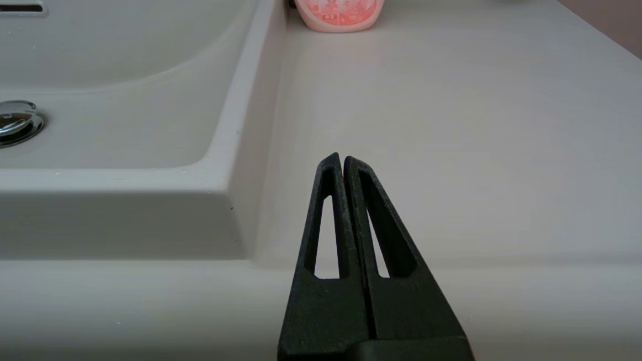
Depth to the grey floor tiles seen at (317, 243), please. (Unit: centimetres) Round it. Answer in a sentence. I can't spot any grey floor tiles.
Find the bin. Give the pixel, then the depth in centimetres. I'd need a view that shows the bin, and this one doesn't.
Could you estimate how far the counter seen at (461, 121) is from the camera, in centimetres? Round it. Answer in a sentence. The picture puts the counter seen at (461, 121) at a depth of 30 cm.
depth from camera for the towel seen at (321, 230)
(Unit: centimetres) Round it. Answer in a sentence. I don't see any towel in this image.
